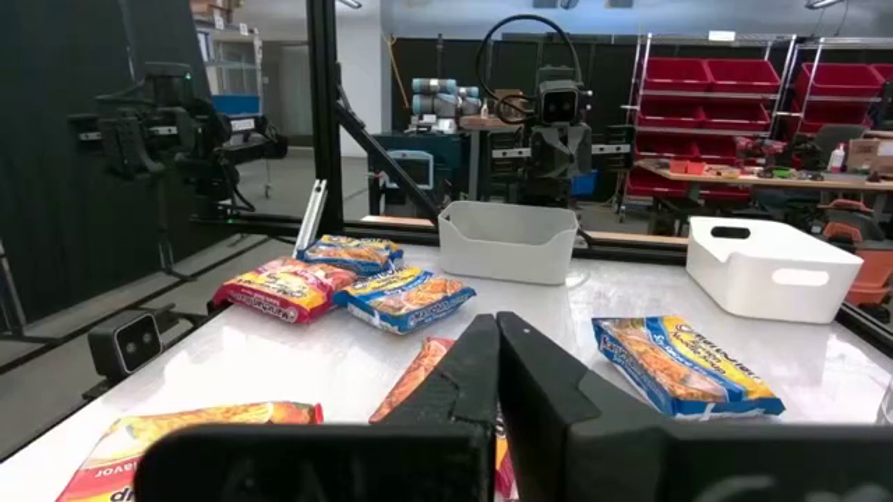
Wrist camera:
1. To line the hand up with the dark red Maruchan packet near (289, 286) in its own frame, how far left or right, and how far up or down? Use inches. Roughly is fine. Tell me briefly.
Move 7 inches left and 6 inches down.
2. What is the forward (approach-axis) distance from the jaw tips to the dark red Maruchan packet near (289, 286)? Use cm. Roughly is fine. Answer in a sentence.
Projected onto the approach axis, the distance from the fingertips to the dark red Maruchan packet near (289, 286) comes to 36 centimetres.
